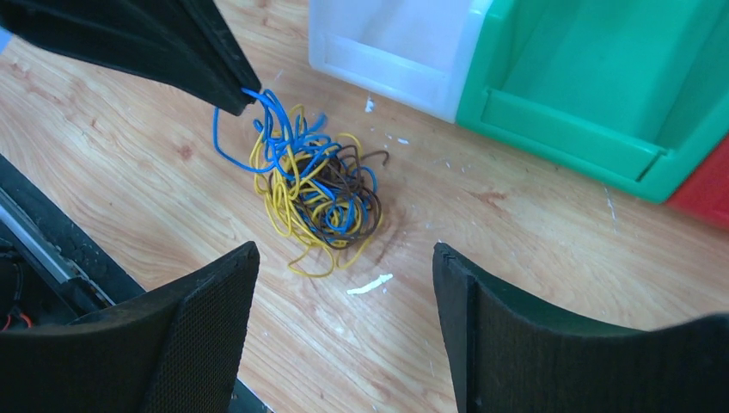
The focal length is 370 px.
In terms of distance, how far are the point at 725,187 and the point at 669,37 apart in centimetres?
12.2

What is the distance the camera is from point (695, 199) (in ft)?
0.60

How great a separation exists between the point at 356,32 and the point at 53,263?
351 mm

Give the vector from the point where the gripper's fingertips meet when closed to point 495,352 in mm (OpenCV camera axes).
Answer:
(36, 13, -68)

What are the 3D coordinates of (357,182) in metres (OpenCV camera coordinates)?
(-0.003, -0.015, 0.251)

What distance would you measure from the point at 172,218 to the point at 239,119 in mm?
104

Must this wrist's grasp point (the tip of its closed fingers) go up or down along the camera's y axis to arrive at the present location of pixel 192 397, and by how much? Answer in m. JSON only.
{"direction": "down", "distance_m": 0.028}

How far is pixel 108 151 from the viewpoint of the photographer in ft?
1.19

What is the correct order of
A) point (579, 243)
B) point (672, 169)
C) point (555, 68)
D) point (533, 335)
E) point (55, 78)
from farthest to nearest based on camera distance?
point (55, 78) → point (555, 68) → point (579, 243) → point (672, 169) → point (533, 335)

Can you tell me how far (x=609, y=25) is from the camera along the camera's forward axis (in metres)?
0.25

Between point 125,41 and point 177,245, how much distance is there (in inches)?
8.43

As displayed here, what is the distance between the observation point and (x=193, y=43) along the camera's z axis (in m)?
0.12

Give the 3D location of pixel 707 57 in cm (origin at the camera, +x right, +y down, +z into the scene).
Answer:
(19.7, -8.3, 20.8)

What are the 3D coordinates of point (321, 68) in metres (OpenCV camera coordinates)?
(-0.030, -0.102, 0.276)

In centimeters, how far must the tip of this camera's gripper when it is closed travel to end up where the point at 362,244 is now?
11.3

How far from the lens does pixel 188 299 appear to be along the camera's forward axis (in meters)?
0.09

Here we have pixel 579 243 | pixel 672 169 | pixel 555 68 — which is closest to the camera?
pixel 672 169

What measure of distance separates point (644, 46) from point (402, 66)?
160 millimetres

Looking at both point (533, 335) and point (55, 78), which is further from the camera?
point (55, 78)

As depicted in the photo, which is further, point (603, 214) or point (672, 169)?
point (603, 214)

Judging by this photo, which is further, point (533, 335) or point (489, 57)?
point (489, 57)

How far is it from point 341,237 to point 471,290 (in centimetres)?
15.6

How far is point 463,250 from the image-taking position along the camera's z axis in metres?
0.24

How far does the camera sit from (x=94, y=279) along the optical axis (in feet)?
1.16

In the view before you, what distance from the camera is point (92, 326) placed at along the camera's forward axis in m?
0.07

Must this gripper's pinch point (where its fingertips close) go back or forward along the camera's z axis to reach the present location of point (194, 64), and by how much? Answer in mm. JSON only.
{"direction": "back", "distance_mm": 19}

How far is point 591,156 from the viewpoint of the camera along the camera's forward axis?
0.20m
